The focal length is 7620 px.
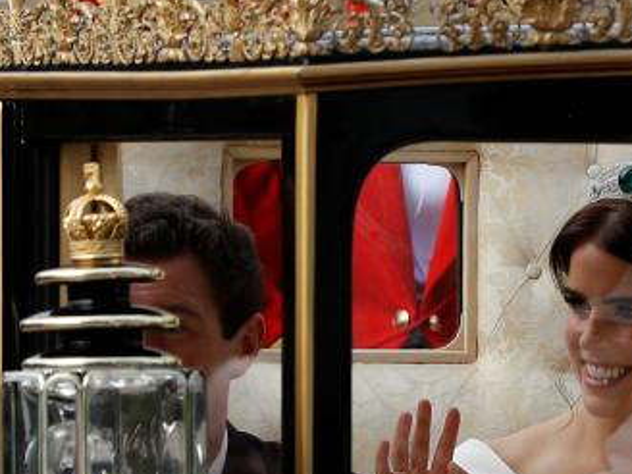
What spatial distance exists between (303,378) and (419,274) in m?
0.24

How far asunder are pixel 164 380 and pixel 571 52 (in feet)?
2.42

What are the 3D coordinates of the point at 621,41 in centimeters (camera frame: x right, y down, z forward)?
(41, -26, 1012)

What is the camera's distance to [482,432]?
10.3 m

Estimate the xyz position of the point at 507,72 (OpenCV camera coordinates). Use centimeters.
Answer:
(26, -22, 1020)

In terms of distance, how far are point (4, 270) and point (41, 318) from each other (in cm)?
87

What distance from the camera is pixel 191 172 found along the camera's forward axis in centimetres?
1062

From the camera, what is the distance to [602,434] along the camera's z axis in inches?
407

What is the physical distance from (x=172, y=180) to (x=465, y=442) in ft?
2.03

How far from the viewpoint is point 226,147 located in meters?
10.5

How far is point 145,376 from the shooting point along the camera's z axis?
9.84 m

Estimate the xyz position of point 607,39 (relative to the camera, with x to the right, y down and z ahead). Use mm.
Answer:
(388, -262, 10124)

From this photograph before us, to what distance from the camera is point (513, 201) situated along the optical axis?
33.8ft

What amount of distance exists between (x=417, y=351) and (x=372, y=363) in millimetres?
63

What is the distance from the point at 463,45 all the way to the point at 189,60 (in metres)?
0.49

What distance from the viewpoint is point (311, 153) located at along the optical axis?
10343 millimetres

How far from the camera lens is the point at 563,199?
1031 cm

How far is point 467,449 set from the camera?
407 inches
